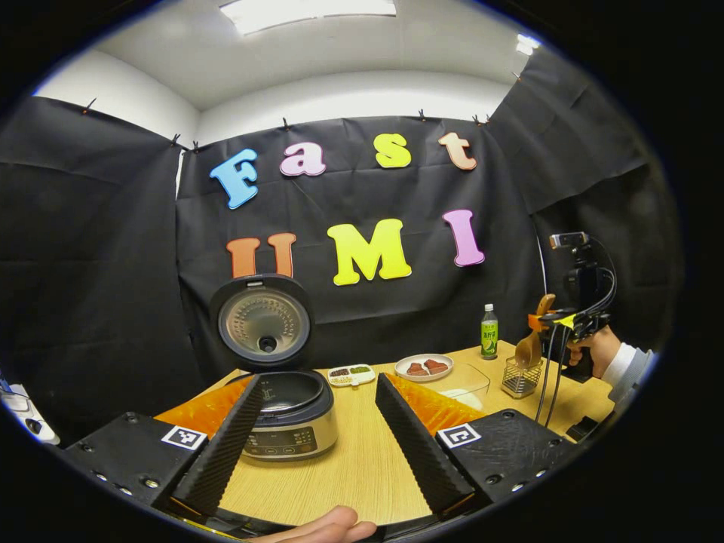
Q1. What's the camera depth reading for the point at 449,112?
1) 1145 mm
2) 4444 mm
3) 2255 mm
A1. 1

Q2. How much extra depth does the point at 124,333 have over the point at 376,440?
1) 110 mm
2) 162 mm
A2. 2

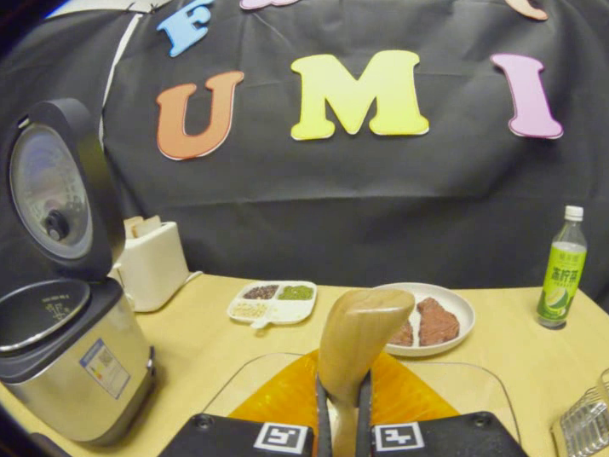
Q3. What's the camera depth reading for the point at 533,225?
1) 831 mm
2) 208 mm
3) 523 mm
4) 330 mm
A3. 3

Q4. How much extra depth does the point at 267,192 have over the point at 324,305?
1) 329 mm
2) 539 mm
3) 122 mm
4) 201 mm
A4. 4

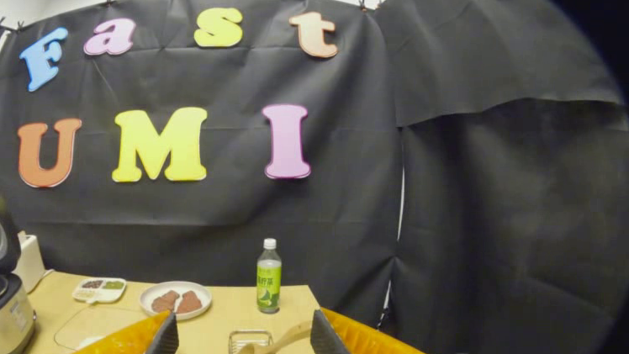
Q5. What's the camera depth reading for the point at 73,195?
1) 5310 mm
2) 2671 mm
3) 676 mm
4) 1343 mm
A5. 3

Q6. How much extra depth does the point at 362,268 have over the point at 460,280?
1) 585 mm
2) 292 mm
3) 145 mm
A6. 2

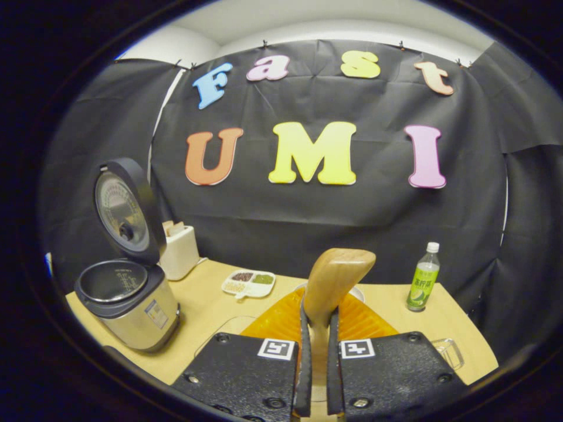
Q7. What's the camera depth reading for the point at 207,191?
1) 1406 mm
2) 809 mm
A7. 2

